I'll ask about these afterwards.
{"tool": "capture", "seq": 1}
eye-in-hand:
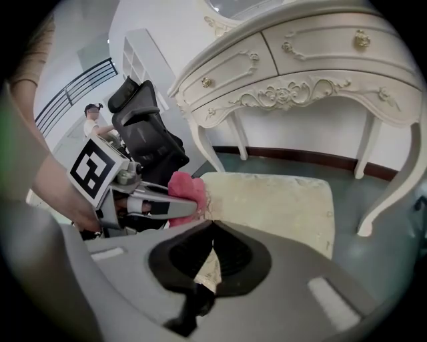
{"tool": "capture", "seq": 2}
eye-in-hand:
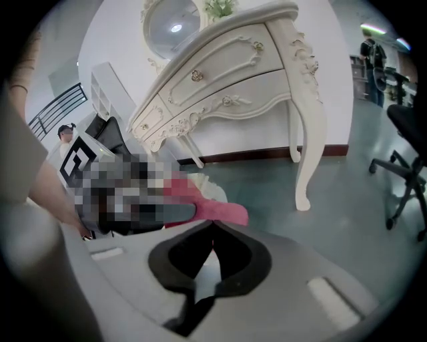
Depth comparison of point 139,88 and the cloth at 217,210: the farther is point 139,88.
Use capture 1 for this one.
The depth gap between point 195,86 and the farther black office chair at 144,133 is thirty-eight centimetres.
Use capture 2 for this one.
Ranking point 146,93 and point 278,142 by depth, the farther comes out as point 278,142.
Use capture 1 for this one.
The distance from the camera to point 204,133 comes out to fifty-seven centimetres.
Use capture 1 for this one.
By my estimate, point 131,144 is seventy-one centimetres from the camera.
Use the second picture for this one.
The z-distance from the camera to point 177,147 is one hundred twenty-five centimetres.
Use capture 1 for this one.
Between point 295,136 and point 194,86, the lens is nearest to point 194,86.
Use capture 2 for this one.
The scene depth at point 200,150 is one hundred twelve centimetres.
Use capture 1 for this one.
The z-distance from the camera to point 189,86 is thirty-one centimetres.
